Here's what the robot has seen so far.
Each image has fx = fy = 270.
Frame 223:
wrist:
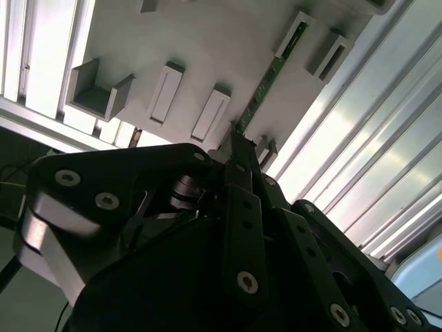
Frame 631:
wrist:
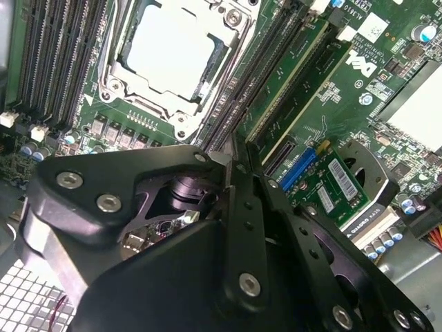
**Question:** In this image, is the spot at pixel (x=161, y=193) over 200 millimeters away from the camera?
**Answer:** no

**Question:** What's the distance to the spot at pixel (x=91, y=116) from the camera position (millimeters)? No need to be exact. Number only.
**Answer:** 190

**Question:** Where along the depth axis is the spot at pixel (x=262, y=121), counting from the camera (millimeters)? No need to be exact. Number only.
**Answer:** 175

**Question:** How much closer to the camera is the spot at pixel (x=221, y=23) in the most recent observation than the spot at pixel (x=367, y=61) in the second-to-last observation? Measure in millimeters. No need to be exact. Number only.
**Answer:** 91

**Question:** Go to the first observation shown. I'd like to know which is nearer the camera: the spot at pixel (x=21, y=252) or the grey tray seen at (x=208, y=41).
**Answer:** spot at pixel (x=21, y=252)

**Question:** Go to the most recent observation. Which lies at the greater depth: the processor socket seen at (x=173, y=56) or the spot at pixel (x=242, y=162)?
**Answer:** processor socket seen at (x=173, y=56)

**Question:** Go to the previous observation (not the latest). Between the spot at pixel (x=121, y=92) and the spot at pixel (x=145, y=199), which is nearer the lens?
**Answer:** spot at pixel (x=145, y=199)

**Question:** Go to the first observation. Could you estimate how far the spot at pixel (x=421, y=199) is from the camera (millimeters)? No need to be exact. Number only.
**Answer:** 317

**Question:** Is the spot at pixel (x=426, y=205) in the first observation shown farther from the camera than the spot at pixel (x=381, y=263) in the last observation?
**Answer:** yes

